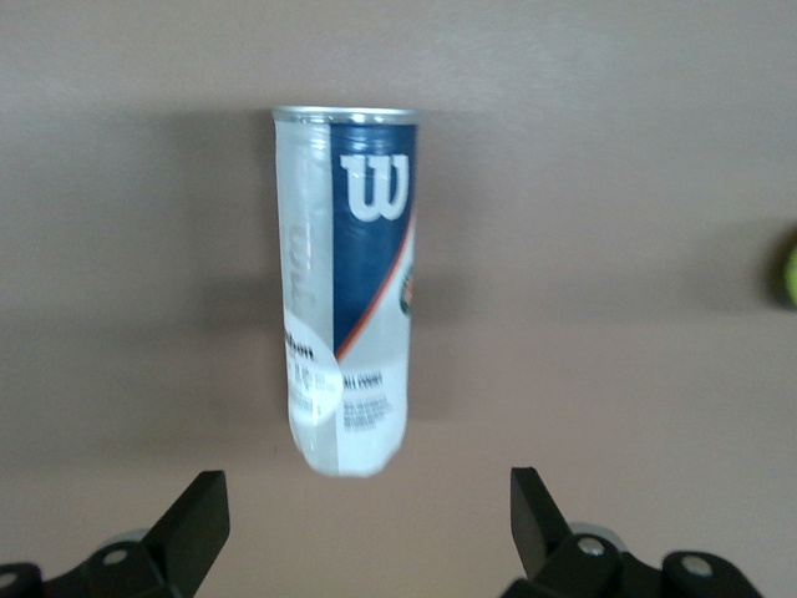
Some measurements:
- tool tip to the label located at (x=374, y=238): 4 in
